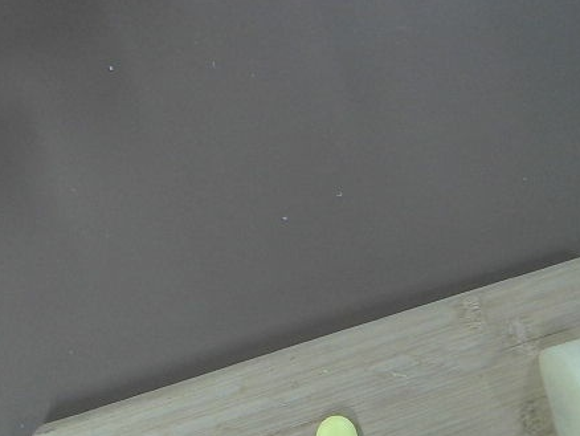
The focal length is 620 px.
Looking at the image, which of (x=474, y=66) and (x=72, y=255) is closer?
(x=72, y=255)

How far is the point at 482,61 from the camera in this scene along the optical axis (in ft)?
1.252

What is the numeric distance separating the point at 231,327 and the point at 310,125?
0.127m

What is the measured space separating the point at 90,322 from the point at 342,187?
0.162 metres

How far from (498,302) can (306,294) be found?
10.8 cm

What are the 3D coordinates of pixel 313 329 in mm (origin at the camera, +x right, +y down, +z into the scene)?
(13, 63, 355)

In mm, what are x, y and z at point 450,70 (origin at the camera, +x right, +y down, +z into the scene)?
(99, -90, 379)

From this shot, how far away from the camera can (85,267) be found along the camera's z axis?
343mm

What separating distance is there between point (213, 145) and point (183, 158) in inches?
0.76

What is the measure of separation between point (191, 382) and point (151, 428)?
0.101 ft

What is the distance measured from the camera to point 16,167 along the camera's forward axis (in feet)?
1.127

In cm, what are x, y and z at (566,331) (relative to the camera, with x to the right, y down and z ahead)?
(15.5, 6.4, 35.6)

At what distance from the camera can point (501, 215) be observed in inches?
14.74

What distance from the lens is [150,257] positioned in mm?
348

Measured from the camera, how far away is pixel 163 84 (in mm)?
357

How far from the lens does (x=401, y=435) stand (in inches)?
13.38

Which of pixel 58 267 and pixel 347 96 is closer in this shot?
pixel 58 267

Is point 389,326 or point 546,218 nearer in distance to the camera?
point 389,326

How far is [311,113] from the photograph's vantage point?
366 millimetres

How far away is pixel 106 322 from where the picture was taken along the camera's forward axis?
0.342m

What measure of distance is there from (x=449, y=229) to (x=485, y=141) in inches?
2.34
